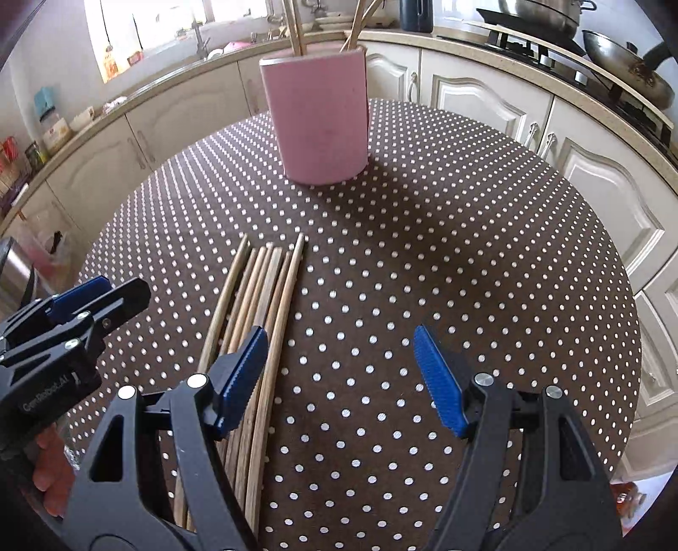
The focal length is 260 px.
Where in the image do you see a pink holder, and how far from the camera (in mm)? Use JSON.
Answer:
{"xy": [318, 123], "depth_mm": 176}

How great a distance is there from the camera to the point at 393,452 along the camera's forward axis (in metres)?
0.098

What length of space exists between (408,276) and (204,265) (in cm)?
14.5

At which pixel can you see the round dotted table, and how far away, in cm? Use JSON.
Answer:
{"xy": [466, 237], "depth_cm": 17.3}

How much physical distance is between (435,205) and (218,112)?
0.911 metres

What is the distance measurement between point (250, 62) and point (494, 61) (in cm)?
77.2

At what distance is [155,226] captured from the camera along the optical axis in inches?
8.51

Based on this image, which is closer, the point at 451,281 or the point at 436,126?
the point at 451,281

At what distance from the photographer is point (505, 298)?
0.463ft

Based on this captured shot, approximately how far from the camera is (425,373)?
96mm

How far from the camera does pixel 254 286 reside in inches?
6.22

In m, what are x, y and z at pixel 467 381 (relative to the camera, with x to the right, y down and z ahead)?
(0.041, 0.039, 0.072)

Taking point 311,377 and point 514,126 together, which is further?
point 514,126

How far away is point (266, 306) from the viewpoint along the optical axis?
0.488 feet

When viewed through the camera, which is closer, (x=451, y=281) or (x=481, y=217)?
(x=451, y=281)

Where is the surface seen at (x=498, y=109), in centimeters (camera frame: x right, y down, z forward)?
(38.5, -37.0, 47.6)

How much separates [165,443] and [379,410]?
0.418 ft

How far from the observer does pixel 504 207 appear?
0.622 ft

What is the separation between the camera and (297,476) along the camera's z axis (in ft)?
0.305
